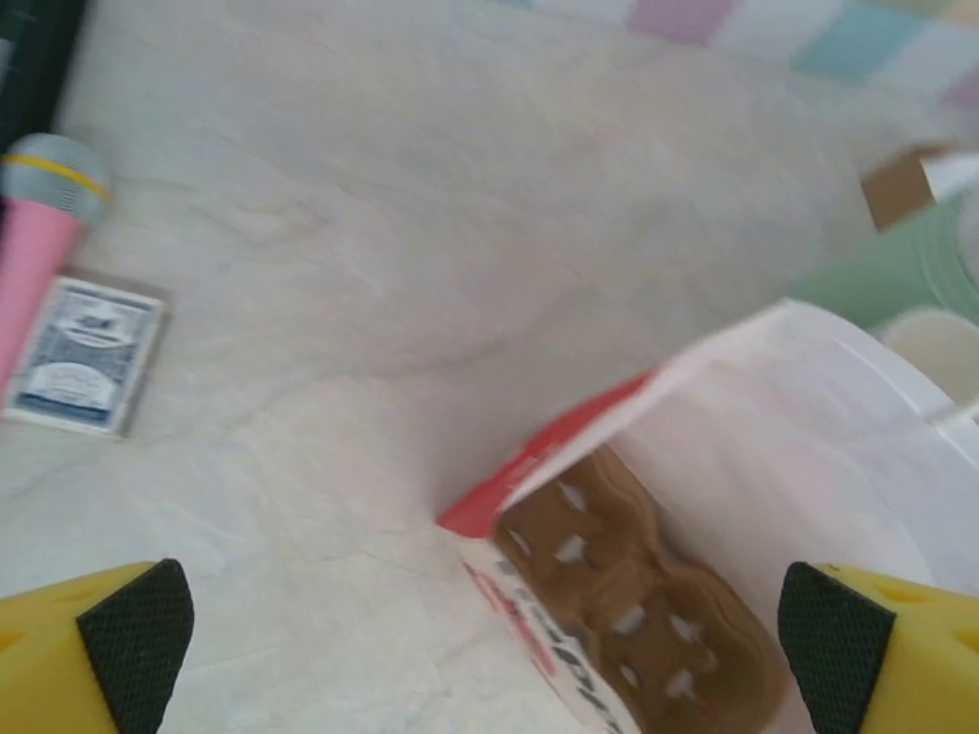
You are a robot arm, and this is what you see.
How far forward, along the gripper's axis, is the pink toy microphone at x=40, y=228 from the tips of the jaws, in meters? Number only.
0.290
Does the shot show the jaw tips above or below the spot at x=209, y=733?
above
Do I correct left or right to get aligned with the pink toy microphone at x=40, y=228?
left
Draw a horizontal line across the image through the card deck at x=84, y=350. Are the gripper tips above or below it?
below
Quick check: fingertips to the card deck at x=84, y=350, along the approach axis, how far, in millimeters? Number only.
262
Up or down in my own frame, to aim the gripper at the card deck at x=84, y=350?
down
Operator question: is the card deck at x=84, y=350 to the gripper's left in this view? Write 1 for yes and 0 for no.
1
